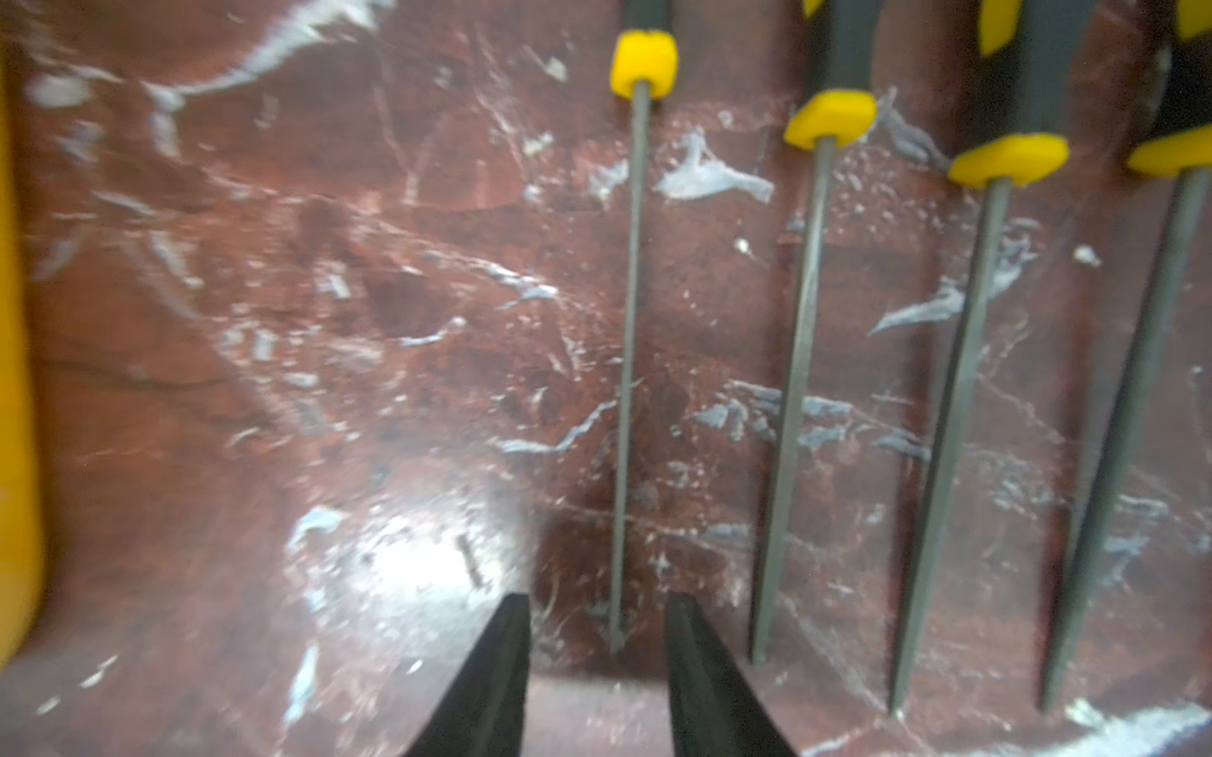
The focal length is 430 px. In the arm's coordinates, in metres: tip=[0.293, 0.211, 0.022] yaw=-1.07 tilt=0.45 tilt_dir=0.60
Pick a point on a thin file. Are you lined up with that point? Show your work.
Thin file: pixel (627, 328)
Spot straight below the gripper: (600, 592)
Error right in the picture ≈ 0.005 m
Error up in the picture ≈ 0.060 m
Picture right, in the arm's axes = (cos(yaw), sin(yaw)) = (cos(-1.07), sin(-1.07)) = (0.480, -0.877)
Picture up, in the arm's axes = (-sin(yaw), cos(yaw)) = (0.877, 0.480)
Move = error right · picture right + error up · picture up = 0.005 · (0.480, -0.877) + 0.060 · (0.877, 0.480) = (0.055, 0.024) m
New position = tip + move = (0.293, 0.211) + (0.055, 0.024) = (0.348, 0.235) m
Distance to move = √(0.055² + 0.024²) = 0.060 m
Lined up (within 0.02 m)? 0.060 ≥ 0.02, so no
